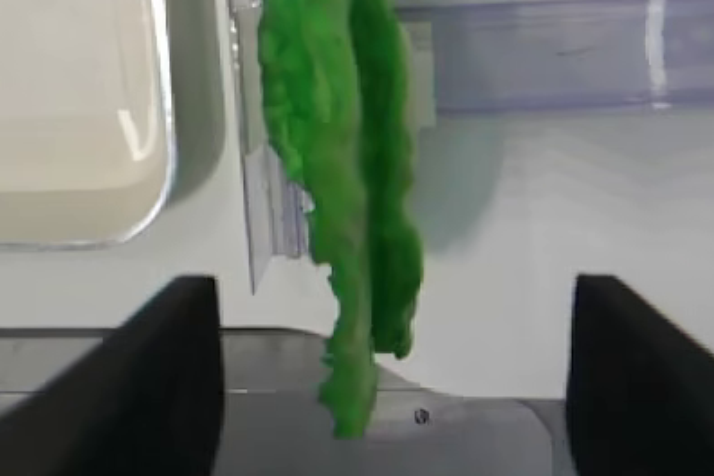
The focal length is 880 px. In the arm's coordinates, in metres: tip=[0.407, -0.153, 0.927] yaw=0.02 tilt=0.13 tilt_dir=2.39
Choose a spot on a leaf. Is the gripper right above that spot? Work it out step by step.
Leaf: at (343, 128)
Where the gripper would land: (415, 217)
Error right in the image ~ -0.011 m
Error up in the image ~ 0.022 m
Image right, in the arm's axes = (cos(yaw), sin(yaw)) = (cos(0.02), sin(0.02)) = (1.000, 0.020)
Image up, in the arm's axes = (-sin(yaw), cos(yaw)) = (-0.020, 1.000)
Move = error right * image right + error up * image up = -0.011 * (1.000, 0.020) + 0.022 * (-0.020, 1.000) = (-0.011, 0.022) m
Target = tip + move = (0.407, -0.153) + (-0.011, 0.022) = (0.396, -0.131) m
Length of the move = sqrt((-0.011)**2 + 0.022**2) = 0.025 m
Lined up (within 0.02 m)? 0.025 >= 0.02, so no
